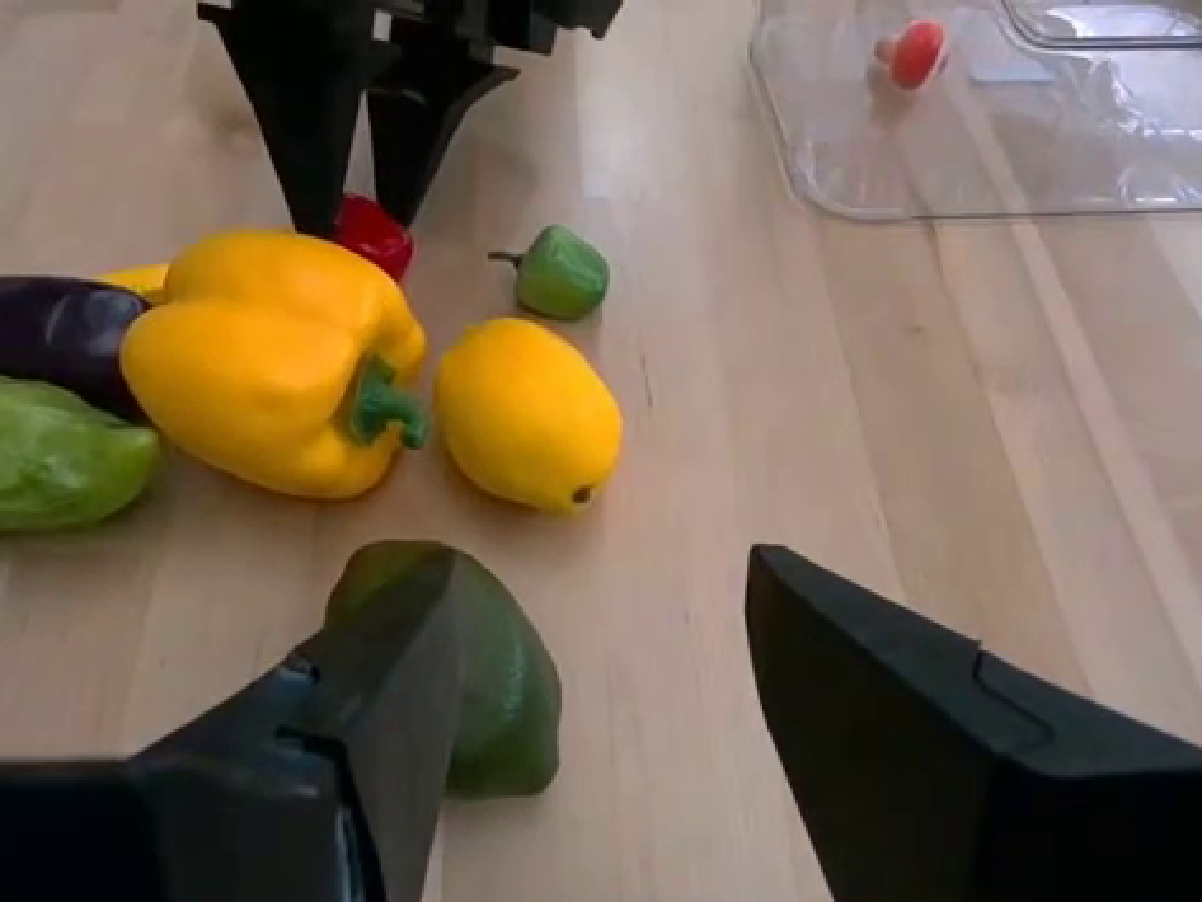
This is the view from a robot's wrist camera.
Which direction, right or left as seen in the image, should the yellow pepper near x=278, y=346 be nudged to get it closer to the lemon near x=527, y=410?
Right.
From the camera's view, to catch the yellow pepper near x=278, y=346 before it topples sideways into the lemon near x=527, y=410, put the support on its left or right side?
Right.
